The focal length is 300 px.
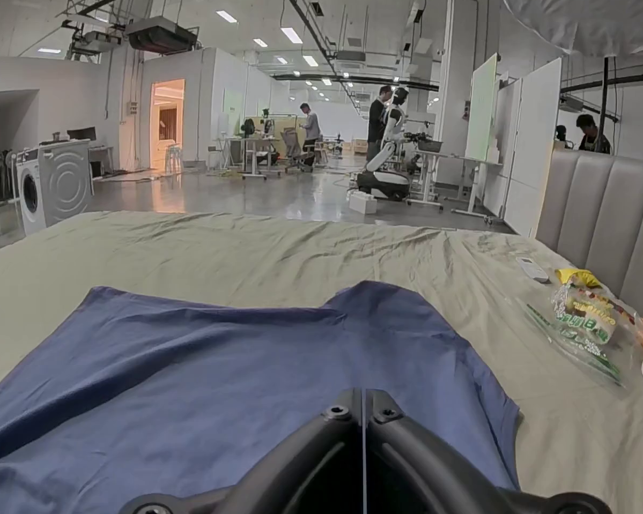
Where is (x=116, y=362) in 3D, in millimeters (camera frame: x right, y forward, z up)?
(-274, 331, -134)

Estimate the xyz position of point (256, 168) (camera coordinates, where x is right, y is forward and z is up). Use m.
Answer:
(-1.293, 5.741, 1.712)

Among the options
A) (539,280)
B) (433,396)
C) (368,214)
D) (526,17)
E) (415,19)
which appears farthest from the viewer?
(415,19)

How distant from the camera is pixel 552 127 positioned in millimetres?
1872

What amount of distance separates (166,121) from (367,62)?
5.289 m

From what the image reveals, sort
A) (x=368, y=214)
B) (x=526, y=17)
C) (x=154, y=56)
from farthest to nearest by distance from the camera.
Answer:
(x=154, y=56), (x=368, y=214), (x=526, y=17)

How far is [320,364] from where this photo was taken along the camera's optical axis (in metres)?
0.370

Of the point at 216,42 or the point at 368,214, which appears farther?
the point at 216,42

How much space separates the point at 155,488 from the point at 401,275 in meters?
0.567

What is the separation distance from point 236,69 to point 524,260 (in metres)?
8.180

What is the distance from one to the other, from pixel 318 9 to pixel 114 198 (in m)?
6.332

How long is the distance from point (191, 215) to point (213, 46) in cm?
785.6

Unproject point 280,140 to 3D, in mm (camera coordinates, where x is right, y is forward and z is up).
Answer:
(-924, 6254, 2489)

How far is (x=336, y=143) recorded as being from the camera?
6774 millimetres

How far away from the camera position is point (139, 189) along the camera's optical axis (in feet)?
15.565

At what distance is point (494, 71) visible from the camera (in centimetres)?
287.1

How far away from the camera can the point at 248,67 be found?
691.2cm

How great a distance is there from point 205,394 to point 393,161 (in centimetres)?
450.3

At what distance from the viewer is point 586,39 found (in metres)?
0.615

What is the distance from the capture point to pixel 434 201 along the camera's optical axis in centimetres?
411.1

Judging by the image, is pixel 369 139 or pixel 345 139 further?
pixel 345 139

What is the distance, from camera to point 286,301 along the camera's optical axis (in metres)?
0.518

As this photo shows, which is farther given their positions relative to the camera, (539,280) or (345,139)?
(345,139)
